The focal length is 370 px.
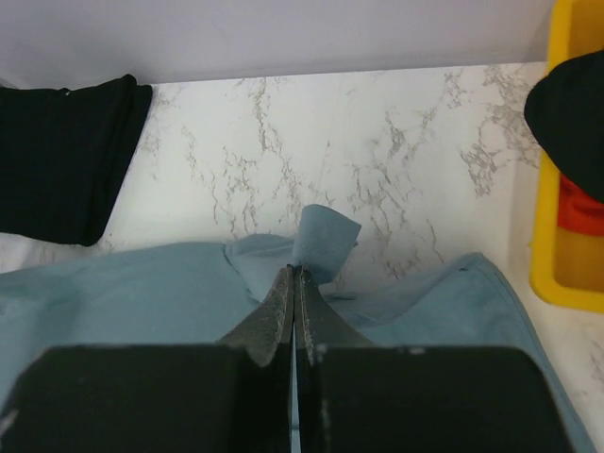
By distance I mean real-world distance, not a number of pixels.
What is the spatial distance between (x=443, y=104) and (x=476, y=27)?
0.07 meters

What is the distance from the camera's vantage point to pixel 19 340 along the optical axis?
0.42 m

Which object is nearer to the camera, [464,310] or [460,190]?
[464,310]

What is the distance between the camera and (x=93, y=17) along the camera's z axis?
1.408 feet

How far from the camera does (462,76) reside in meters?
0.36

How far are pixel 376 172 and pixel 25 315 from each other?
43.4cm

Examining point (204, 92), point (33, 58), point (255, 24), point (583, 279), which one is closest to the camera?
point (583, 279)

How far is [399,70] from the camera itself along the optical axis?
387mm

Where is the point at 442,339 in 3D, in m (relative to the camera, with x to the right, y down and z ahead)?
(0.110, 0.087, 0.286)

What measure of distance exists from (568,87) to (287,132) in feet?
0.85

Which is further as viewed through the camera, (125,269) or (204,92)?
(204,92)

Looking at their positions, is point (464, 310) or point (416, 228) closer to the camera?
point (464, 310)

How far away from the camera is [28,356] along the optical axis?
417 millimetres

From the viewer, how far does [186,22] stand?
403 millimetres

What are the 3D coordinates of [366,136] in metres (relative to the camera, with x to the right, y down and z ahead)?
(0.068, -0.093, 0.377)

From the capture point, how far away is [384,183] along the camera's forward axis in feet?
1.16

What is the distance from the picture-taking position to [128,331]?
0.39 meters

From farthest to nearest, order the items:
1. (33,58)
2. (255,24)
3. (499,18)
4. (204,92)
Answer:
(33,58) > (204,92) > (255,24) > (499,18)

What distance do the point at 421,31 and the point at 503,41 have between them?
0.08m

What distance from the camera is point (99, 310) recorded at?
417 mm

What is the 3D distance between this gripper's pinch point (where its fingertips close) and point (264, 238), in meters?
0.23

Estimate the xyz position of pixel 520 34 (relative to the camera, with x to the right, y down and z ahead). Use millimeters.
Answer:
(198, -174, 329)

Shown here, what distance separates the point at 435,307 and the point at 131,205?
37.4 centimetres

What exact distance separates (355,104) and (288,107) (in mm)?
79

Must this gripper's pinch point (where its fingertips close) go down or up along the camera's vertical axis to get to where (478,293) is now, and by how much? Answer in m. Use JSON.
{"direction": "down", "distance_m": 0.030}

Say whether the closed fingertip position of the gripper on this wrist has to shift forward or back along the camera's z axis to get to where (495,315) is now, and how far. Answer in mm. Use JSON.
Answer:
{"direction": "forward", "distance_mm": 127}

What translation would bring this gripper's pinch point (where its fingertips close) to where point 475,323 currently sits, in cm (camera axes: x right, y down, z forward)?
(13.6, 5.3, 13.2)
